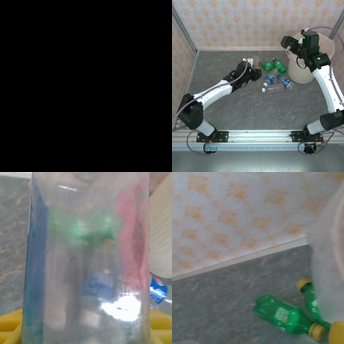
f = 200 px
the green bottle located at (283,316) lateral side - Right.
